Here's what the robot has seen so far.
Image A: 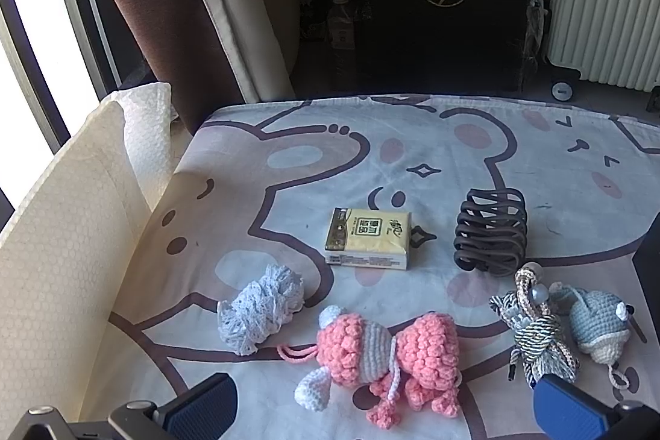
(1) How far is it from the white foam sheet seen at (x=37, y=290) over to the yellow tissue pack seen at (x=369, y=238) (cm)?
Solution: 29.1 cm.
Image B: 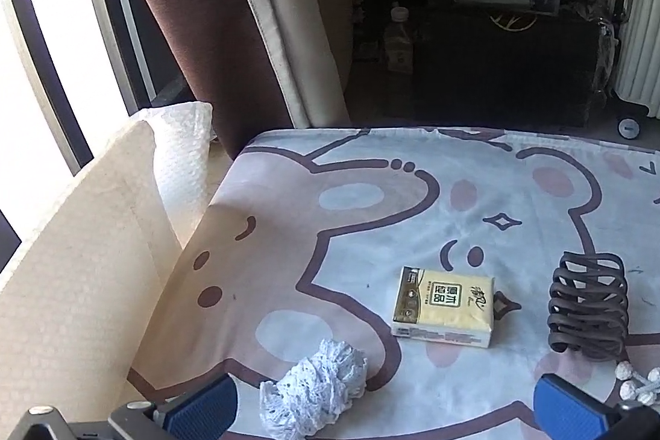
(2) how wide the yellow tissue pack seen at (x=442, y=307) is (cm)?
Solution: 7.4 cm.
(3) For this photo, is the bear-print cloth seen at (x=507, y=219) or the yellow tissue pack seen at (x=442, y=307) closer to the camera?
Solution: The yellow tissue pack.
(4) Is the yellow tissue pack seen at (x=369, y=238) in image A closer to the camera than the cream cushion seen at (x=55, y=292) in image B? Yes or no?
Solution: No.
